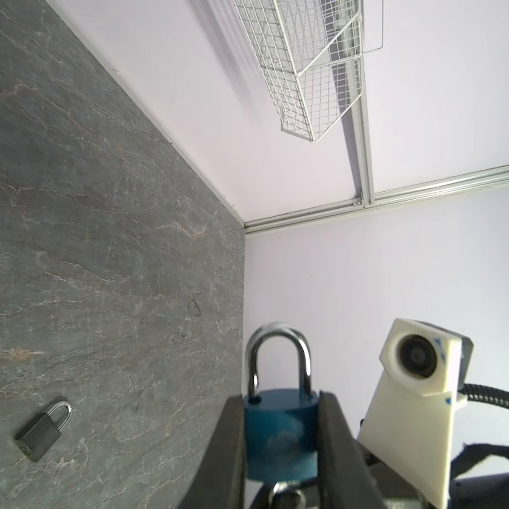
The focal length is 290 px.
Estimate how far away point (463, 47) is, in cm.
47.4
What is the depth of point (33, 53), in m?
0.353
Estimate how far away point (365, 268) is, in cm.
79.7
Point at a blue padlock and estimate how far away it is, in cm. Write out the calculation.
Location: (279, 410)
Endpoints: (244, 404), (317, 402)
Apparent span = sqrt((317 - 244)**2 + (404 - 402)**2) = 73 px
Physical span ~ 2.2 cm
Depth = focal length * physical span / apparent span = 290 * 2.2 / 73 = 8.7 cm
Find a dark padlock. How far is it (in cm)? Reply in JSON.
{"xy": [38, 435], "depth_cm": 28.9}
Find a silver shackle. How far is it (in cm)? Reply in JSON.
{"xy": [267, 329], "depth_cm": 9.1}
